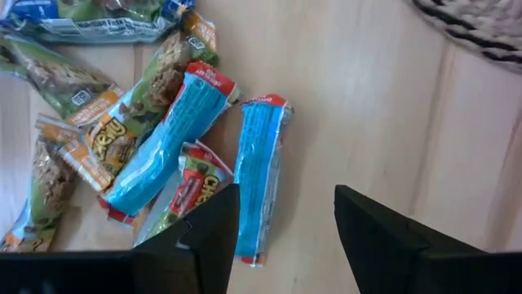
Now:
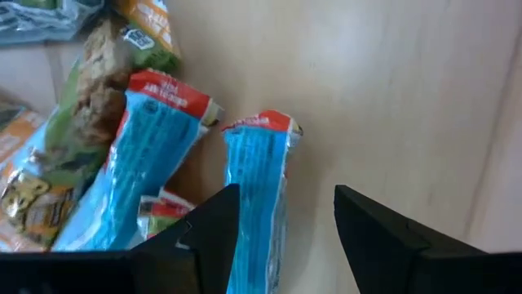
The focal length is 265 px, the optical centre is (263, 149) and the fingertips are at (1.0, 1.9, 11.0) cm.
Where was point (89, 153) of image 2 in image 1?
[153, 112]
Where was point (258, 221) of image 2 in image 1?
[259, 167]
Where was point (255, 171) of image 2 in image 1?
[260, 129]
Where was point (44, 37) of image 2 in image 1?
[136, 40]
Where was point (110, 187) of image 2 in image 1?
[165, 132]
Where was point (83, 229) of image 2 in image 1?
[141, 163]
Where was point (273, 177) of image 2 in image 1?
[271, 133]
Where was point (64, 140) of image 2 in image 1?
[141, 100]
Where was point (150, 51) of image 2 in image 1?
[202, 50]
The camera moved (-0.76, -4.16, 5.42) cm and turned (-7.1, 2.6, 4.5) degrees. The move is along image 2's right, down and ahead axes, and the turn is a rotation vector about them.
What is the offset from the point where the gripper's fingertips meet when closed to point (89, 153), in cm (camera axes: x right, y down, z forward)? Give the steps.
Same point in image 1: (153, 112)
Lens distortion: small
Without the rotation = (153, 112) rotated by (7.1, -2.6, -4.5) degrees = (132, 86)
Disparity in y = 86 - 153 = -67 px
Pixels from centre = 86 - 149 = -63 px
Depth = (focal length × move down - pixels from centre × move ahead) / disparity = (265 × (-4.16) - (-63) × 5.42) / (-67) = (-1102.4 - (-341.46)) / (-67) = -760.94 / (-67) = 11.4 cm
Right of the camera = (x - centre x) × depth / focal length = (89 - 263) × 11.4 / 265 = -7.5 cm
Down from the camera = (y - centre y) × depth / focal length = (153 - 149) × 11.4 / 265 = 0.2 cm
Offset = (right, down, depth) - fingertips = (-7.5, 0.2, 11.4) - (1.0, 1.9, 11.0) = (-8.5, -1.7, 0.4) cm
Between the fingers? no
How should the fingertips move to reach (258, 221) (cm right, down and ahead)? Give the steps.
Same point in image 1: (259, 167)
Lens distortion: small
Without the rotation = (259, 167) rotated by (7.1, -2.6, -4.5) degrees = (247, 135)
Disparity in y = 135 - 221 = -86 px
Pixels from centre = 135 - 149 = -14 px
Depth = (focal length × move down - pixels from centre × move ahead) / disparity = (265 × (-4.16) - (-14) × 5.42) / (-86) = (-1102.4 - (-75.88)) / (-86) = -1026.52 / (-86) = 11.9 cm
Right of the camera = (x - centre x) × depth / focal length = (258 - 263) × 11.9 / 265 = -0.2 cm
Down from the camera = (y - centre y) × depth / focal length = (221 - 149) × 11.9 / 265 = 3.2 cm
Offset = (right, down, depth) - fingertips = (-0.2, 3.2, 11.9) - (1.0, 1.9, 11.0) = (-1.2, 1.3, 0.9) cm
Between the fingers? maybe
